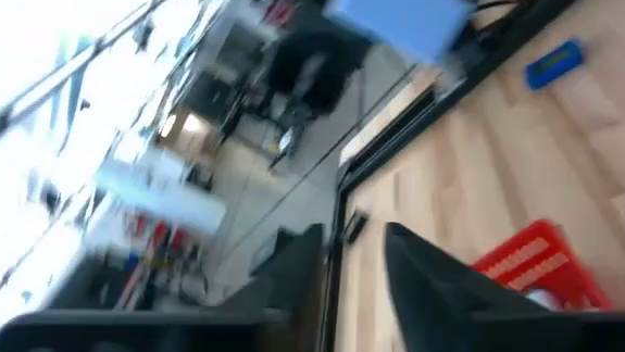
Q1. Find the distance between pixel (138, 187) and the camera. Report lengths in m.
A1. Around 4.36 m.

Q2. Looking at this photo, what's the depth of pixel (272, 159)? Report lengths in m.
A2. Maybe 4.63 m.

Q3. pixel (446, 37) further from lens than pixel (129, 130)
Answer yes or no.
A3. No

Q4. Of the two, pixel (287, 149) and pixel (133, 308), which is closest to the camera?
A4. That would be pixel (133, 308).

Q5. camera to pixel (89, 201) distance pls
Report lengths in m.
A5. Looks like 4.16 m.

